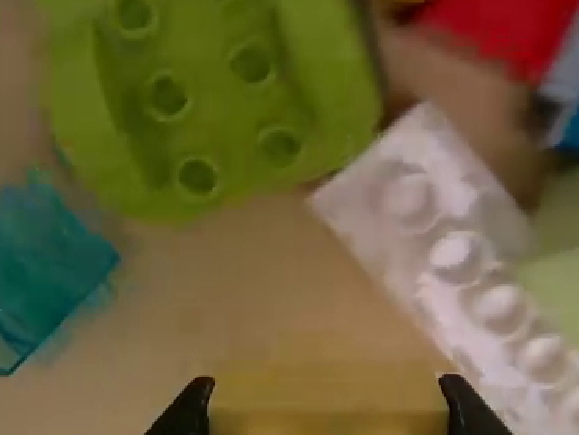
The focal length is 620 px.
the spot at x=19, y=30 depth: 13.4 centimetres
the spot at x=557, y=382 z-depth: 13.5 centimetres
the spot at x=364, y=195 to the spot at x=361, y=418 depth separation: 4.3 centimetres
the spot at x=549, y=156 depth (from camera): 13.6 centimetres
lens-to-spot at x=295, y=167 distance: 11.5 centimetres
